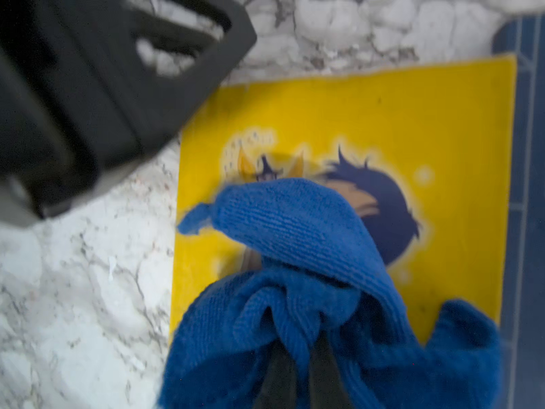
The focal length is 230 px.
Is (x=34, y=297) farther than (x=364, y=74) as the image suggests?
Yes

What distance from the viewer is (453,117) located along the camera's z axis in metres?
0.082

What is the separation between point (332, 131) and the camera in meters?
0.100

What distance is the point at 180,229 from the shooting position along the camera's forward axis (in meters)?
0.129

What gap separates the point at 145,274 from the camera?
14.4 cm

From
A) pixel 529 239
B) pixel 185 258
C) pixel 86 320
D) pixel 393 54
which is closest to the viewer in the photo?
pixel 529 239

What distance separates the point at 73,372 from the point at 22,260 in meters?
0.082

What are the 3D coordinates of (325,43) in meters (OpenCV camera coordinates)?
(0.026, -0.073, 0.108)

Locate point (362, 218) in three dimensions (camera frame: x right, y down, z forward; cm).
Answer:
(3.9, 0.6, 9.6)

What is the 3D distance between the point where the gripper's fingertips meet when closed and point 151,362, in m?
0.100

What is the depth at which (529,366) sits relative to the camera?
0.247ft

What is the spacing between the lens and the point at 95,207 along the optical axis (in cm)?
15.8

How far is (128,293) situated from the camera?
149 millimetres

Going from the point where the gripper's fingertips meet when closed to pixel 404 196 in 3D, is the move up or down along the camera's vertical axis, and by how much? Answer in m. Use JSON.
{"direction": "up", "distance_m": 0.054}

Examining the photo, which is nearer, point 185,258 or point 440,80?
point 440,80

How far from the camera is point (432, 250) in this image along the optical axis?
0.285ft

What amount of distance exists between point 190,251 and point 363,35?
0.435 feet

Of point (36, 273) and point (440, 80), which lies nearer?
point (440, 80)

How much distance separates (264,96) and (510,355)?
142 mm

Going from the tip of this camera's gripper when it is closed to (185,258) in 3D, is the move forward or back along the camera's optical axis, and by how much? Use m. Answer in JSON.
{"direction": "forward", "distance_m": 0.036}

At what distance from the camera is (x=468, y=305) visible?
7.9 cm

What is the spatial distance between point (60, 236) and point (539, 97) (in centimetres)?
26.4

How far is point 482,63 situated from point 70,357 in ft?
0.883

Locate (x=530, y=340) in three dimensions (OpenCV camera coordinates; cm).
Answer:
(9.6, 4.7, 7.5)

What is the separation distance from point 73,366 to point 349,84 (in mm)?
230

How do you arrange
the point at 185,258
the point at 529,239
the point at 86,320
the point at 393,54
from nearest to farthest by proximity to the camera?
the point at 529,239 < the point at 393,54 < the point at 185,258 < the point at 86,320

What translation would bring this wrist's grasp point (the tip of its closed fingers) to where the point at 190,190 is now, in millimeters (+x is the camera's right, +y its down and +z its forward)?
(-53, -57, 32)
